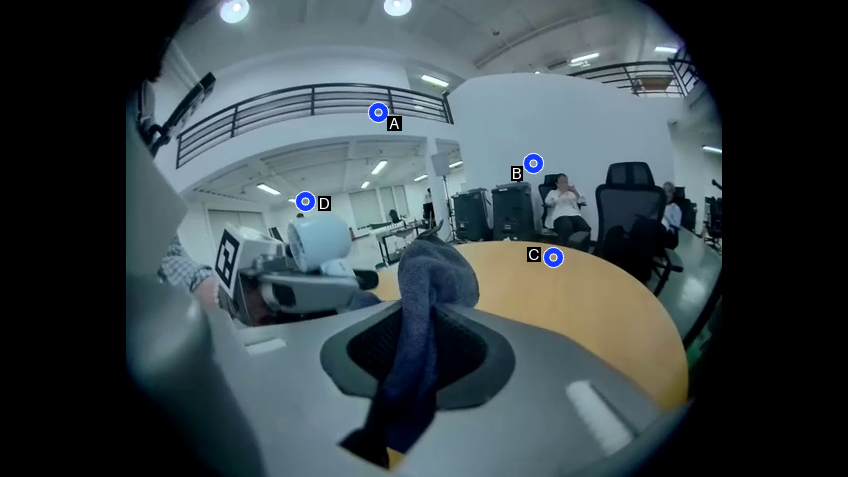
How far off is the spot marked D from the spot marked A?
It's about 3.99 m.
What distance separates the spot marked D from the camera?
4.00 m.
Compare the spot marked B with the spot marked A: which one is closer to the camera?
The spot marked B, I think.
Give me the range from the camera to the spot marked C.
Around 0.41 m.
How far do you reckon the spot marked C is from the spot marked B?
It's about 2.25 m.
